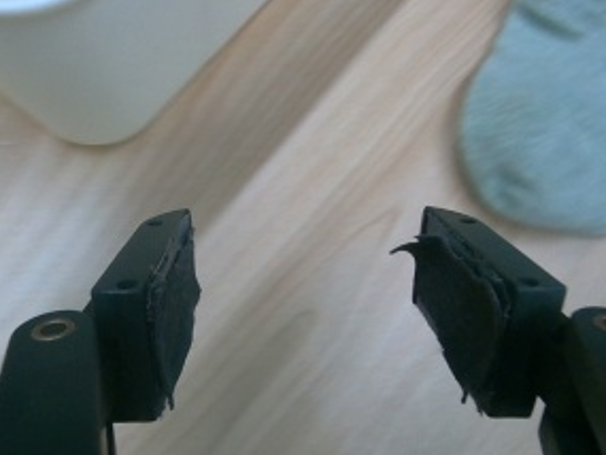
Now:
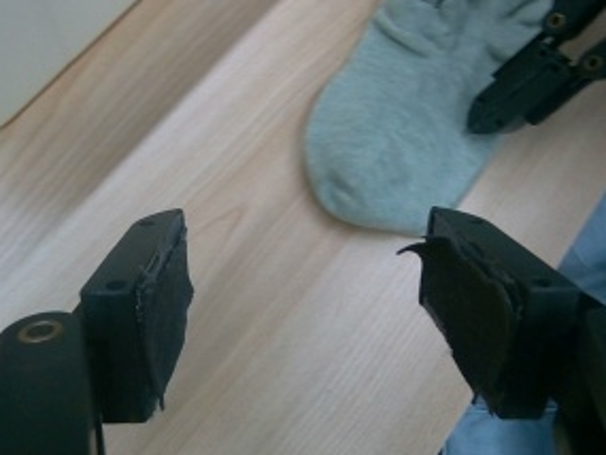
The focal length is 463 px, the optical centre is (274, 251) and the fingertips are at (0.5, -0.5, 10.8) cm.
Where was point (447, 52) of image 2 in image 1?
out of view
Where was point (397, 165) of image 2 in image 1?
[575, 154]
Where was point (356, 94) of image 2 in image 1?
[513, 82]
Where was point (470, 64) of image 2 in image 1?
out of view
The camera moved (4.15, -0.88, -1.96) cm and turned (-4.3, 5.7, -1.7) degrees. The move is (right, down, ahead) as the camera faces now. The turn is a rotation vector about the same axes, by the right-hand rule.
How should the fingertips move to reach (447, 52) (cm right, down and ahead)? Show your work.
Same point in image 1: out of view, so can't triangulate
Depth ≈ 21.9 cm
Right of the camera = (x - centre x) * depth / focal length = (447 - 274) * 21.9 / 463 = 8.2 cm
Down from the camera = (y - centre y) * depth / focal length = (52 - 251) * 21.9 / 463 = -9.4 cm
From the fingertips = (right, down, depth) - fingertips = (8.2, -9.4, 21.9) - (0.5, -0.5, 10.8) = (7.7, -8.9, 11.1) cm
Would closing now pinch that exact spot? no
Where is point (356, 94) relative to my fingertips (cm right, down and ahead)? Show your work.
Same point in image 1: (513, 82)
Lens distortion: small
Without the rotation = (513, 82) rotated by (4.3, -5.7, 1.7) degrees = (469, 57)
Shift in x = 469 - 356 = 113 px
Pixels from centre = 469 - 274 = 195 px
Depth = (focal length * move right - pixels from centre * move ahead) / shift = (463 * 4.15 - 195 * (-1.96)) / 113 = (1921.45 - (-382.2)) / 113 = 2303.65 / 113 = 20.4 cm
Right of the camera = (x - centre x) * depth / focal length = (356 - 274) * 20.4 / 463 = 3.6 cm
Down from the camera = (y - centre y) * depth / focal length = (94 - 251) * 20.4 / 463 = -6.9 cm
From the fingertips = (right, down, depth) - fingertips = (3.6, -6.9, 20.4) - (0.5, -0.5, 10.8) = (3.1, -6.4, 9.6) cm
Would closing now pinch that exact spot? no
